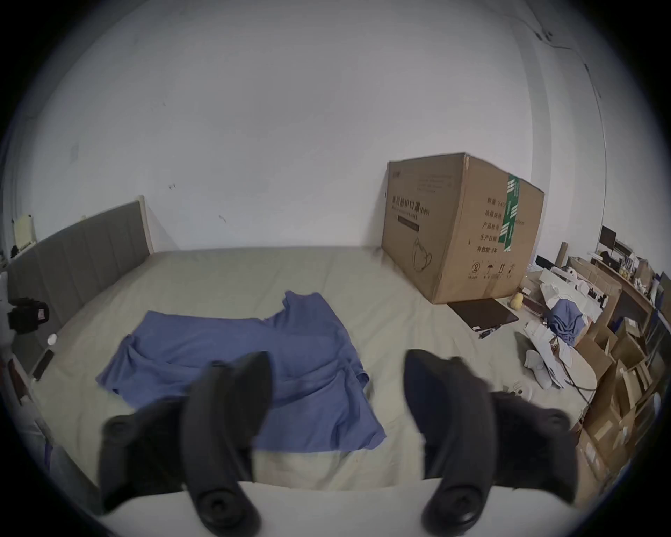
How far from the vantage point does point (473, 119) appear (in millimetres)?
861

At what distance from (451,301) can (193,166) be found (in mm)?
1404

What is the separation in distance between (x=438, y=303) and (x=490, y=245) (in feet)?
0.918

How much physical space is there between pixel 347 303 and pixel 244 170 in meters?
0.865

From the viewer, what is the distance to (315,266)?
848 millimetres

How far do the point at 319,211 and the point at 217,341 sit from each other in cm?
83.3

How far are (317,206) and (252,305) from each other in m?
0.671

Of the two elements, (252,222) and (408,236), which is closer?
(408,236)

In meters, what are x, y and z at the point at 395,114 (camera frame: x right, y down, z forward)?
(0.332, -0.857, 0.852)

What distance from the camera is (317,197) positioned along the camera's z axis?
1.020 meters

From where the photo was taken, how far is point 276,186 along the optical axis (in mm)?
964

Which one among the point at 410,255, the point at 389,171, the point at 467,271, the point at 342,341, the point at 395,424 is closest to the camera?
the point at 395,424

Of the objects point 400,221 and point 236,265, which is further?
point 400,221

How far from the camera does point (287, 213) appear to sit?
3.385ft

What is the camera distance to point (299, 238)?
1.103 meters

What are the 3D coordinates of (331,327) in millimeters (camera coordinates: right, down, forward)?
(-9, 147, 492)

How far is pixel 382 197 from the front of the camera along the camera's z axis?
3.491 feet

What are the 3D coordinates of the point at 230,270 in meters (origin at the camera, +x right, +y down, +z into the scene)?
(-0.448, 0.006, 0.776)

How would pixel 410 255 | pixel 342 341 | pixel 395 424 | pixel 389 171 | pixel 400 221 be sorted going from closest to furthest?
pixel 395 424, pixel 342 341, pixel 410 255, pixel 400 221, pixel 389 171

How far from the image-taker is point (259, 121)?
0.797 metres

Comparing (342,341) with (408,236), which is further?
(408,236)

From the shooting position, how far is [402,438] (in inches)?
9.47

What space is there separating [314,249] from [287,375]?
771 mm
